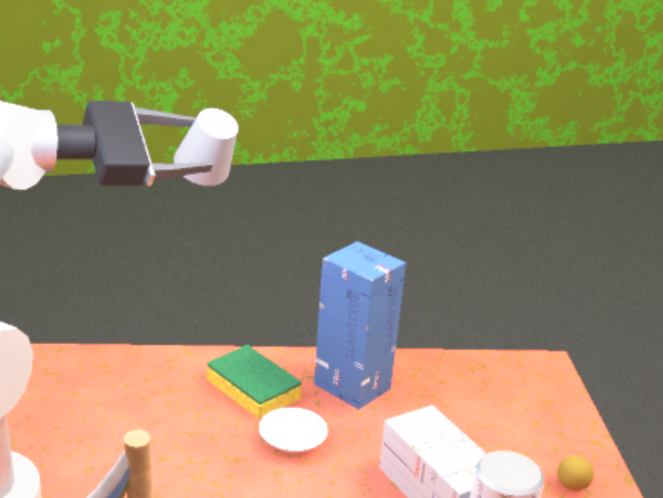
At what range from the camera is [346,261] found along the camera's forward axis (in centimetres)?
119.1

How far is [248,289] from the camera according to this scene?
286.5 centimetres

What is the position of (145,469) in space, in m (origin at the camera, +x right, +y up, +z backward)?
(-0.117, -0.140, -0.599)

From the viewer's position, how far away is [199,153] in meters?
1.258

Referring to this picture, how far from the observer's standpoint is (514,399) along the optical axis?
1.289 meters

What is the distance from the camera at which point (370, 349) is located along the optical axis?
1209mm

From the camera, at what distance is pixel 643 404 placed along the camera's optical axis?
2488mm

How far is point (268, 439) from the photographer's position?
1158mm

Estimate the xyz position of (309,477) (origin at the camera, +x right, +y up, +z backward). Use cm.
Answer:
(-2.5, -26.7, -111.9)

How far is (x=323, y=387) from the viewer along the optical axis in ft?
4.179

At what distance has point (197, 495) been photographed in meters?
1.075
